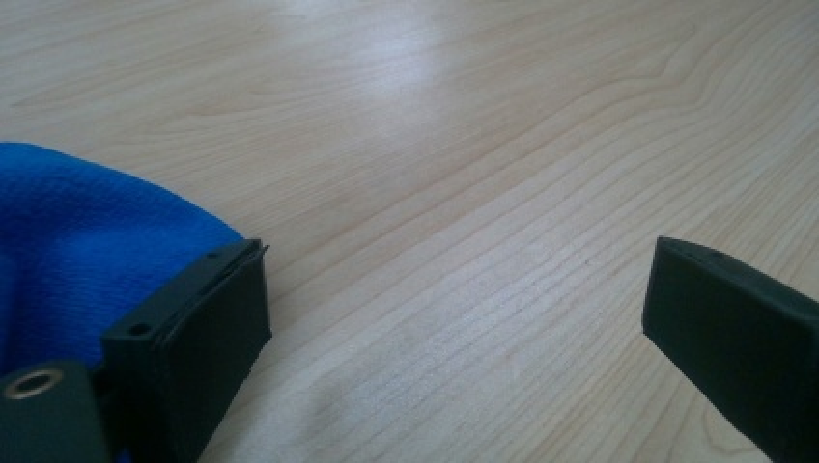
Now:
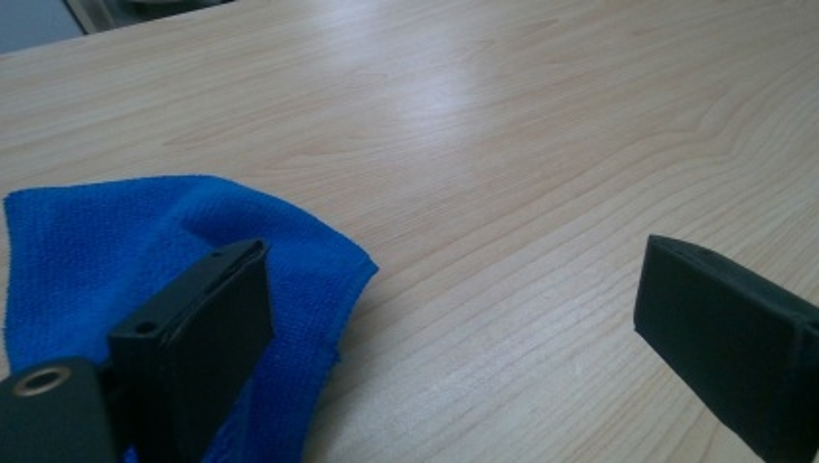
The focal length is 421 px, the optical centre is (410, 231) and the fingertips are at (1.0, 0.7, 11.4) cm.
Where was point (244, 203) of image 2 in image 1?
[49, 180]
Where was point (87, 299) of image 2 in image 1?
out of view
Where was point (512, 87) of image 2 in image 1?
[453, 29]
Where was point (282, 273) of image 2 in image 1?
[106, 276]
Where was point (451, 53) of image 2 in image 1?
out of view
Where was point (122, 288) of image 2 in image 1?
out of view
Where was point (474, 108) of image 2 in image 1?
[406, 55]
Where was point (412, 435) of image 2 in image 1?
out of view
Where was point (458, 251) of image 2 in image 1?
[376, 229]
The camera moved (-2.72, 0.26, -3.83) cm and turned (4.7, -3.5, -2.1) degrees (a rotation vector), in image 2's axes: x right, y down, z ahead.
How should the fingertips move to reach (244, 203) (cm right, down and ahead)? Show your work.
Match in image 1: (49, 180)
Lens distortion: small
Corrected for the turn = (49, 180) rotated by (-4.7, 3.5, 2.1) degrees = (95, 204)
Disparity in x = 95 − 244 = -149 px
Pixels from centre = 95 − 410 = -315 px
Depth = (focal length × move right − pixels from centre × move ahead) ÷ disparity = (421 × (-2.72) − (-315) × (-3.83)) ÷ (-149) = (-1145.12 − 1206.45) ÷ (-149) = -2351.57 ÷ (-149) = 15.8 cm
Right of the camera = (x − centre x) × depth ÷ focal length = (244 − 410) × 15.8 ÷ 421 = -6.2 cm
Down from the camera = (y − centre y) × depth ÷ focal length = (203 − 231) × 15.8 ÷ 421 = -1.1 cm
Offset = (right, down, depth) − fingertips = (-6.2, -1.1, 15.8) − (1.0, 0.7, 11.4) = (-7.2, -1.8, 4.4) cm
Would closing now pinch that exact spot? no
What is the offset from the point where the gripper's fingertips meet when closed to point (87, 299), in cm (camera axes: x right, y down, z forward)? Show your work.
Match in image 1: out of view, so can't triangulate
Depth ≈ 13.9 cm
Right of the camera = (x − centre x) × depth ÷ focal length = (87 − 410) × 13.9 ÷ 421 = -10.7 cm
Down from the camera = (y − centre y) × depth ÷ focal length = (299 − 231) × 13.9 ÷ 421 = 2.2 cm
Offset = (right, down, depth) − fingertips = (-10.7, 2.2, 13.9) − (1.0, 0.7, 11.4) = (-11.7, 1.5, 2.5) cm
Would closing now pinch that exact spot? no
